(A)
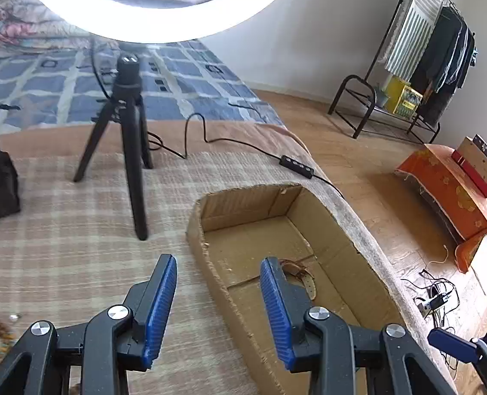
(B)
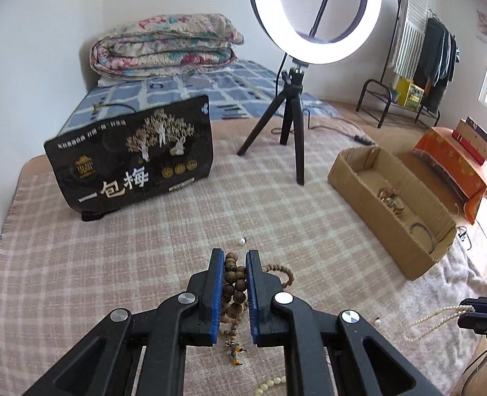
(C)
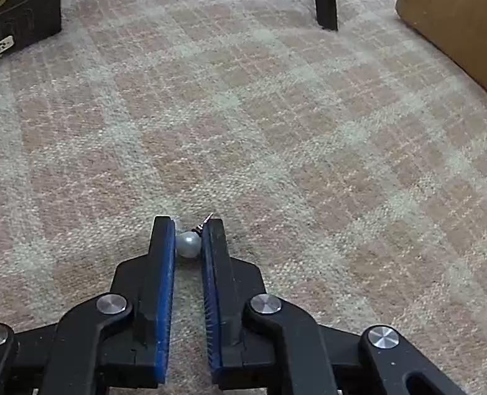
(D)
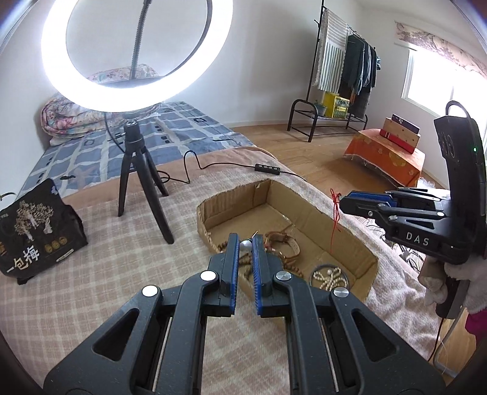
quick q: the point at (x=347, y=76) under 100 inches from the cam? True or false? True.
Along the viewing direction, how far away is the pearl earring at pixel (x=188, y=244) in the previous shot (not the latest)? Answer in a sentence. The z-distance from the camera to the pearl earring at pixel (x=188, y=244) in the previous shot (not the latest) is 4.9 inches.
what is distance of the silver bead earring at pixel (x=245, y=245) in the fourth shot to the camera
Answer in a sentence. In camera coordinates, the silver bead earring at pixel (x=245, y=245) in the fourth shot has a depth of 4.8 inches.
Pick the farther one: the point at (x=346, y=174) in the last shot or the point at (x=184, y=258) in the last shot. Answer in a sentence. Of the point at (x=346, y=174) in the last shot and the point at (x=184, y=258) in the last shot, the camera is farther from the point at (x=346, y=174) in the last shot.
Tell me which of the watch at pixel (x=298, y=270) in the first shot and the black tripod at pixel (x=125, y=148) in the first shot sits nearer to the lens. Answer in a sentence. The nearer to the camera, of the watch at pixel (x=298, y=270) in the first shot and the black tripod at pixel (x=125, y=148) in the first shot, is the black tripod.
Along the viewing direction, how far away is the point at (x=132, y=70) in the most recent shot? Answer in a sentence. Relative to the camera, the point at (x=132, y=70) in the most recent shot sits at a depth of 6.7 inches.
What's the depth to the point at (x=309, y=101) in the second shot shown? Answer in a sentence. Looking through the camera, the point at (x=309, y=101) in the second shot shown is about 31.5 inches away.
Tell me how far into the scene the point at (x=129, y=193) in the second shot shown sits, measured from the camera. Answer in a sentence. Along the camera's viewing axis, the point at (x=129, y=193) in the second shot shown is 11.4 inches out.
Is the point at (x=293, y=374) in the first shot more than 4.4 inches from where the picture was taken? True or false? True.
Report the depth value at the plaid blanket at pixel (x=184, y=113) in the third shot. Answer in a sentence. In camera coordinates, the plaid blanket at pixel (x=184, y=113) in the third shot has a depth of 6.3 inches.
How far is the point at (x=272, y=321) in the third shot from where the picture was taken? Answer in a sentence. Along the camera's viewing axis, the point at (x=272, y=321) in the third shot is 3.1 inches out.
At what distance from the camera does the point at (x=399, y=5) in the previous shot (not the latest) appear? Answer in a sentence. The camera's distance to the point at (x=399, y=5) in the previous shot (not the latest) comes out to 9.1 inches.
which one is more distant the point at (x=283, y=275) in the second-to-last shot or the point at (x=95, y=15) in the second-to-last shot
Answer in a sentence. Looking at the point at (x=283, y=275) in the second-to-last shot and the point at (x=95, y=15) in the second-to-last shot, the one further back is the point at (x=95, y=15) in the second-to-last shot.
